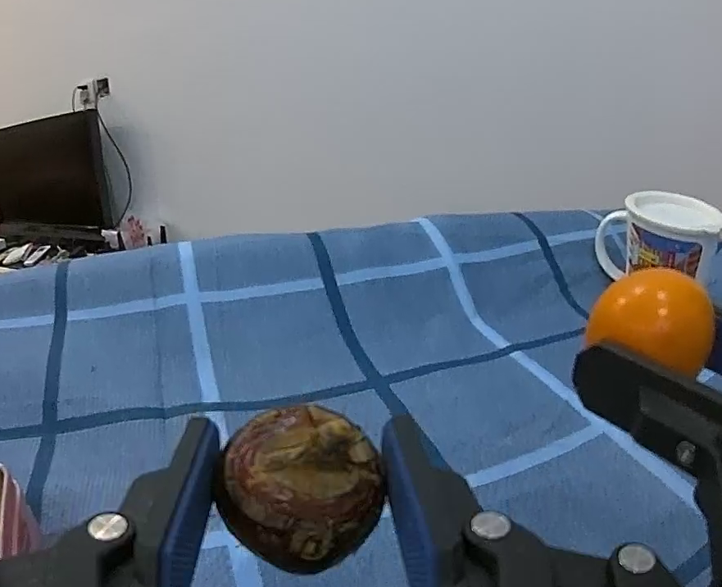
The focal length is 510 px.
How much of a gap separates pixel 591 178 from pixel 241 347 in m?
1.154

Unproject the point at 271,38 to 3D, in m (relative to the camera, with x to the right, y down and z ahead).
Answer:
(-0.244, -0.754, 1.322)

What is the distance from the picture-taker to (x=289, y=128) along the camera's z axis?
141.5cm

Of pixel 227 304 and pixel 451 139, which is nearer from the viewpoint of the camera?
pixel 227 304

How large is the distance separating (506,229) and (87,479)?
395 mm

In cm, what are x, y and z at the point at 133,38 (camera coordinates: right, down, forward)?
(-76.2, -90.1, 144.9)

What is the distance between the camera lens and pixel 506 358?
0.345 meters

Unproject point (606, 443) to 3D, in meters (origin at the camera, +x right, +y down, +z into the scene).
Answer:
(0.141, 0.082, 0.250)

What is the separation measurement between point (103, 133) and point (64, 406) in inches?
67.04

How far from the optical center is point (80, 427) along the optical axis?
0.254 m

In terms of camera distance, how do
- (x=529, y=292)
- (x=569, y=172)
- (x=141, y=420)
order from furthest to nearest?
(x=569, y=172) → (x=529, y=292) → (x=141, y=420)

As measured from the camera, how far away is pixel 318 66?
131.8cm

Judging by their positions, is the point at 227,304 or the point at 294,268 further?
the point at 294,268

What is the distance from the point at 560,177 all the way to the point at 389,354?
1.071m

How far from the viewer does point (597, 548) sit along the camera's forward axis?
0.187 m

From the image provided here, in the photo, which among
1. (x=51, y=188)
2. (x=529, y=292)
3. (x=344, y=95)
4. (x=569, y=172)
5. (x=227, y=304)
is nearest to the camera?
(x=227, y=304)

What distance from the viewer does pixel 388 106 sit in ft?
4.274

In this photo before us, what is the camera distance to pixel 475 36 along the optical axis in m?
1.158

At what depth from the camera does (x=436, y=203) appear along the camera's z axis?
1362 mm

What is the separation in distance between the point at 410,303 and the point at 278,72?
1200mm

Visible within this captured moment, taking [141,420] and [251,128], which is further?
[251,128]

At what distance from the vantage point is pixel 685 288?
0.114m

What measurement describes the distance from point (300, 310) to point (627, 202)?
30.0 cm
